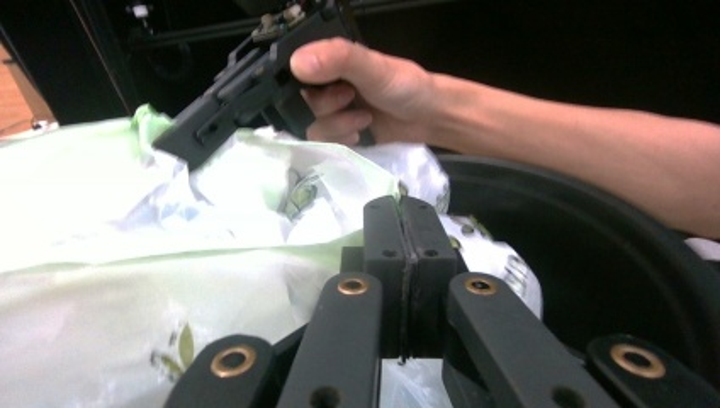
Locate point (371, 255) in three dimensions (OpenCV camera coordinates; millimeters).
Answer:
(2, 12, 83)

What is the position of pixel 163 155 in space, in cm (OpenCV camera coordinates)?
(-10.2, -2.5, 19.0)

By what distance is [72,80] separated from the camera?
1.184 meters

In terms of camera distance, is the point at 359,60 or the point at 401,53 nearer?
the point at 359,60

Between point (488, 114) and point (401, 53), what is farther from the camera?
point (401, 53)

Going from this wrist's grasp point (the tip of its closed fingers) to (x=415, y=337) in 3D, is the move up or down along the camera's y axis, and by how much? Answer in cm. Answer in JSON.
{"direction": "down", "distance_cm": 2.4}

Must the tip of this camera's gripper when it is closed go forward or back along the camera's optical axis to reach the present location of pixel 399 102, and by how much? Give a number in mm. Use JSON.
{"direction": "forward", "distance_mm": 134}

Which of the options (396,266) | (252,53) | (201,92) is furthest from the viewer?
(201,92)

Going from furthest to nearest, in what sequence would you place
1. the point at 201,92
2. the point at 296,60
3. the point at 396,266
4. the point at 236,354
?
1. the point at 201,92
2. the point at 296,60
3. the point at 396,266
4. the point at 236,354

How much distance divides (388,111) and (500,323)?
8.35 inches

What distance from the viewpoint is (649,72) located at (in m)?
0.978

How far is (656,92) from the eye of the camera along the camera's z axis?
0.999 meters

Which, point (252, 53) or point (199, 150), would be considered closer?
point (199, 150)

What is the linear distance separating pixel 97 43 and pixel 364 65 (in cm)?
140.0

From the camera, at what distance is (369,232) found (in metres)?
0.094

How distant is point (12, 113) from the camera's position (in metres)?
3.035

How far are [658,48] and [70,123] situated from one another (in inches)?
69.08

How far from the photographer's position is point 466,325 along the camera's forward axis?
6.5 cm

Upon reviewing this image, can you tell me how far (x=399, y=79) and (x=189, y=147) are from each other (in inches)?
5.25

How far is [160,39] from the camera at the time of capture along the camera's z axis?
128.5 centimetres

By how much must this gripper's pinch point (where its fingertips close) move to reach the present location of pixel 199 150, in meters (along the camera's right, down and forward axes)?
(-0.096, -0.036, 0.083)

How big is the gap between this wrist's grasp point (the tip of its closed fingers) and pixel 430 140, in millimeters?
182

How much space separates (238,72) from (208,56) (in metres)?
1.307

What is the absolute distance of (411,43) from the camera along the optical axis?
109.4 cm

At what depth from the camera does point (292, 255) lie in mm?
141

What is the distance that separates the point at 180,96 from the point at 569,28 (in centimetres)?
136.3

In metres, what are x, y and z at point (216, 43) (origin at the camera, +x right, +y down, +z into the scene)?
(-0.514, -0.573, 1.307)
